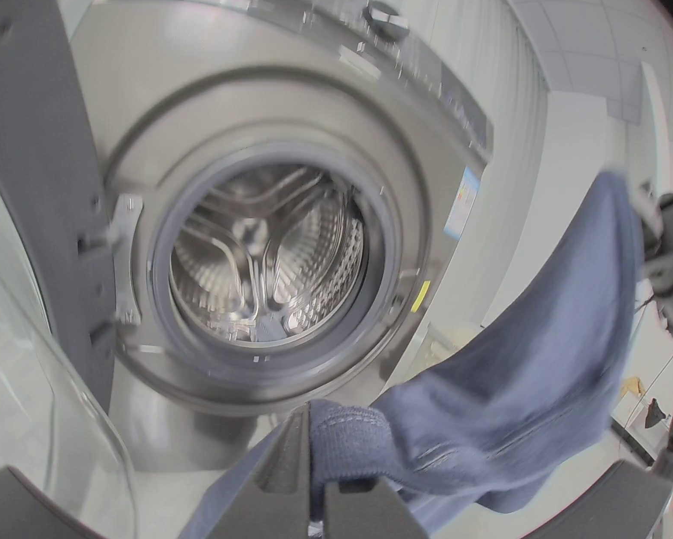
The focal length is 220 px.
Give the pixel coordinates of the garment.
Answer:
[533,373]

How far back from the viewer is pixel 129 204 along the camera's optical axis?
15.0cm

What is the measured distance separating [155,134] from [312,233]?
46.7 centimetres

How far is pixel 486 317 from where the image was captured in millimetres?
2092

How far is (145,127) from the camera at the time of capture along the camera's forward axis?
0.135 m

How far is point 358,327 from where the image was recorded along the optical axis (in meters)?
0.354

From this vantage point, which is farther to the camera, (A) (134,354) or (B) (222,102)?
(A) (134,354)

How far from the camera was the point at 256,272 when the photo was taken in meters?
0.532

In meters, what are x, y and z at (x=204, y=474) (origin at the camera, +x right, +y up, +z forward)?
(-0.273, -0.437, 0.306)

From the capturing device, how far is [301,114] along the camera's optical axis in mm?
202

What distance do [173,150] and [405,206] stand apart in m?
0.286

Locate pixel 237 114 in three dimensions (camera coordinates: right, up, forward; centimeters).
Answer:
(-8.8, 14.7, 17.4)

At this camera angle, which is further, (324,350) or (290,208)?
(290,208)

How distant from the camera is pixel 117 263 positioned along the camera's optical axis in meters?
0.154

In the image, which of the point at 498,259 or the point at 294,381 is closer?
the point at 294,381

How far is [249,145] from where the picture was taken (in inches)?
7.32

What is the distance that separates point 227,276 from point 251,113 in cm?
40.7

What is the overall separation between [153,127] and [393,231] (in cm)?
30.4
